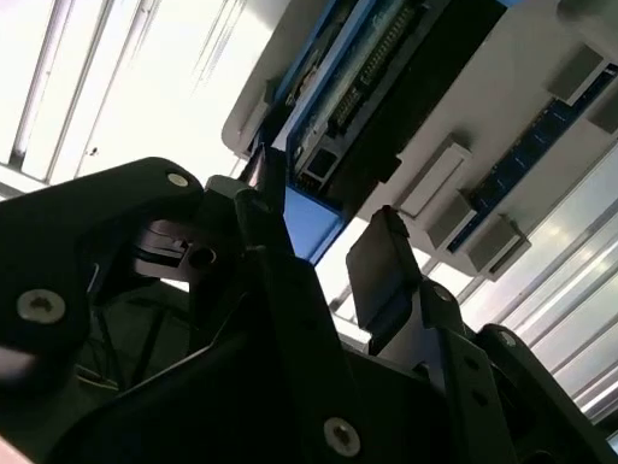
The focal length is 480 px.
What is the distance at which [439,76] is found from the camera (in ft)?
0.409

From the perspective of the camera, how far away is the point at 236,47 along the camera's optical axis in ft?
0.876

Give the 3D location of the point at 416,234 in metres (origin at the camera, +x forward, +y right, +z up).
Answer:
(0.320, 0.071, -0.002)

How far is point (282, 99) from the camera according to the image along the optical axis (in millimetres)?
241

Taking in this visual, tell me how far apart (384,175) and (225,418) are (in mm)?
90

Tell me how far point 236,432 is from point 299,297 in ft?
0.085

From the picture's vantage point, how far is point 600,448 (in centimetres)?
9.2

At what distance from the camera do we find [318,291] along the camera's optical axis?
0.088 m

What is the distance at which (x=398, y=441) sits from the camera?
0.076 meters

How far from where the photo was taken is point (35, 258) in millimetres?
69

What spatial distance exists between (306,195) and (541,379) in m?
0.074

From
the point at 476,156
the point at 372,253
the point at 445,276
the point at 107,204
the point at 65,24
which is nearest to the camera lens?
the point at 107,204

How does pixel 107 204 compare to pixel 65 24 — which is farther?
pixel 65 24

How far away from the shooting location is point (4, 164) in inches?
11.73

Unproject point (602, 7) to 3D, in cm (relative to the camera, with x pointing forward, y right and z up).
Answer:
(12.7, 7.7, 5.9)

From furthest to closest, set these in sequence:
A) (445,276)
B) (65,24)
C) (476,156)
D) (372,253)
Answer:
(445,276)
(476,156)
(65,24)
(372,253)

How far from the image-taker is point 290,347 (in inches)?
2.88

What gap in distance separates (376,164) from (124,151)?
21.1 centimetres

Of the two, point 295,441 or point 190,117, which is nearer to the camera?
point 295,441

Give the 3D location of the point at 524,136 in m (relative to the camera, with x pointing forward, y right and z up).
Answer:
(0.288, 0.128, 0.057)

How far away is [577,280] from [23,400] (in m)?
0.382

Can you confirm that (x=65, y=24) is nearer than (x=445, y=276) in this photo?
Yes

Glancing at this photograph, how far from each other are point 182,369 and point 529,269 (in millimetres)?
335
